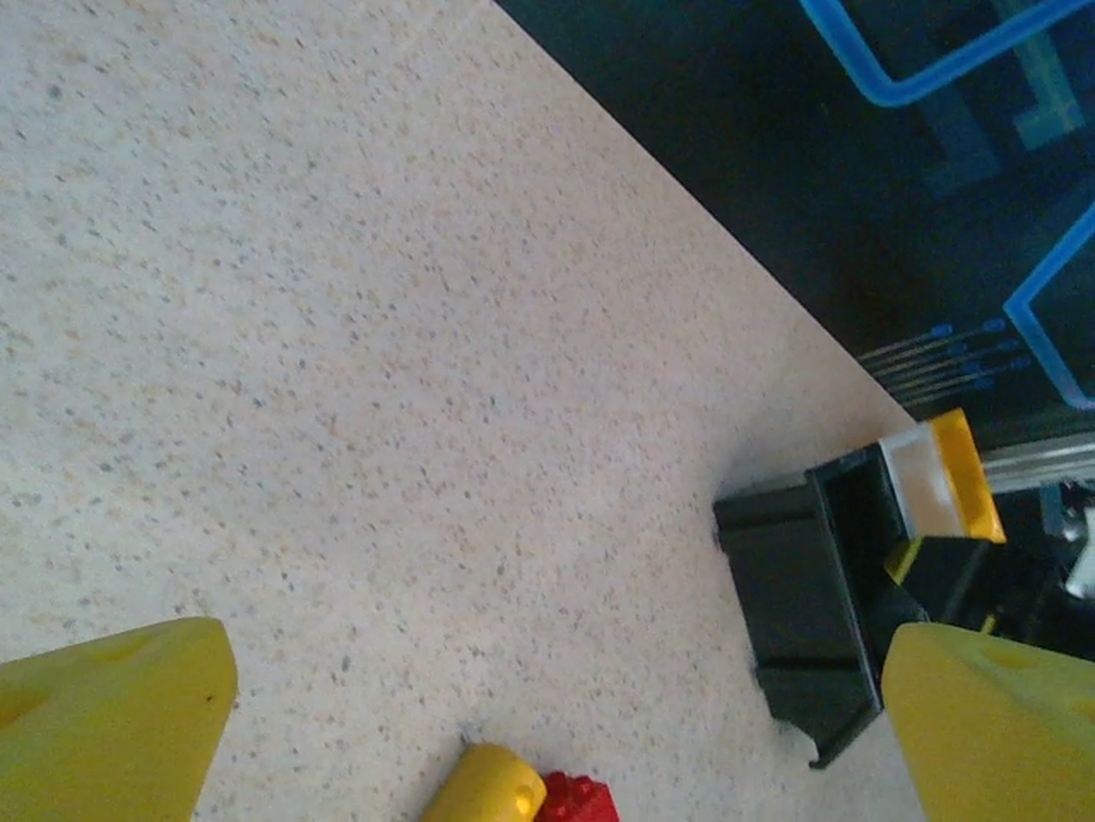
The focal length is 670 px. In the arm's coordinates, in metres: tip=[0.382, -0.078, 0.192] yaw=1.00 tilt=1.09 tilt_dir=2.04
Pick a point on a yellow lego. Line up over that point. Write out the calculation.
Yellow lego: at (488, 790)
Where the gripper would land: (170, 668)
Gap right in the picture ≈ 0.116 m
Gap up in the picture ≈ -0.041 m
Picture right, in the arm's axes = (cos(yaw), sin(yaw)) = (cos(1.00), sin(1.00)) = (0.540, 0.841)
Picture up, in the arm's axes = (-sin(yaw), cos(yaw)) = (-0.841, 0.540)
Move = gap right · picture right + gap up · picture up = 0.116 · (0.540, 0.841) + (-0.041) · (-0.841, 0.540) = (0.097, 0.075) m
Target = tip + move = (0.382, -0.078) + (0.097, 0.075) = (0.479, -0.003) m
Distance to move = √(0.097² + 0.075²) = 0.123 m
Lined up before the move (within 0.02 m)? 0.123 ≥ 0.02, so no
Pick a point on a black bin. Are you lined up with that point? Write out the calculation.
Black bin: at (806, 600)
Where the gripper would land: (170, 668)
Gap right in the picture ≈ 0.326 m
Gap up in the picture ≈ 0.045 m
Picture right, in the arm's axes = (cos(yaw), sin(yaw)) = (cos(1.00), sin(1.00)) = (0.540, 0.841)
Picture up, in the arm's axes = (-sin(yaw), cos(yaw)) = (-0.841, 0.540)
Move = gap right · picture right + gap up · picture up = 0.326 · (0.540, 0.841) + 0.045 · (-0.841, 0.540) = (0.138, 0.298) m
Target = tip + move = (0.382, -0.078) + (0.138, 0.298) = (0.520, 0.220) m
Distance to move = √(0.138² + 0.298²) = 0.328 m
Lined up (within 0.02 m)? 0.328 ≥ 0.02, so no
